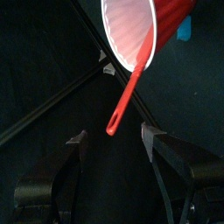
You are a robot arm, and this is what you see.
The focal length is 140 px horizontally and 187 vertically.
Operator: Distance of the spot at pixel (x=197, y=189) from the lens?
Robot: About 7.1 cm.
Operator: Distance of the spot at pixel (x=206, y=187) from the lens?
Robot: About 7.1 cm.
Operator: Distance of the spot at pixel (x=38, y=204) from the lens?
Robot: About 6.8 cm.
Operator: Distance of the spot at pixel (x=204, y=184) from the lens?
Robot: About 7.1 cm.
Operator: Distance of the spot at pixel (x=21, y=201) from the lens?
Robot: About 6.8 cm.
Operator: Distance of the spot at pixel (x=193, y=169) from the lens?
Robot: About 7.2 cm.
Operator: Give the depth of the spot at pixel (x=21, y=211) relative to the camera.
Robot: About 6.8 cm.
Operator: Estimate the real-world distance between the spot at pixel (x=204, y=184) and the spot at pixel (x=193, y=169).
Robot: About 0.7 cm.
